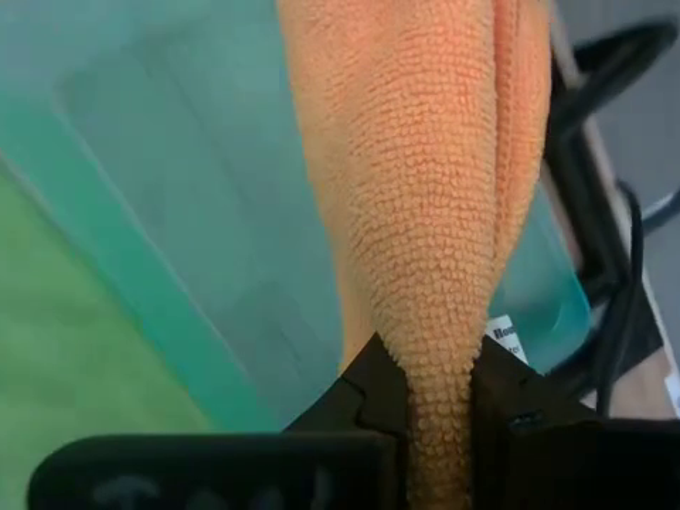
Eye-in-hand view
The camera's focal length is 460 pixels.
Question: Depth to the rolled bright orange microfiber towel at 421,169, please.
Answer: Close to 8.4 cm.

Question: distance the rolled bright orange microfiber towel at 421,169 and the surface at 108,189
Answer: 19.8 cm or so.

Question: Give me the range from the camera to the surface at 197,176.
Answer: I'd say 24.2 cm.

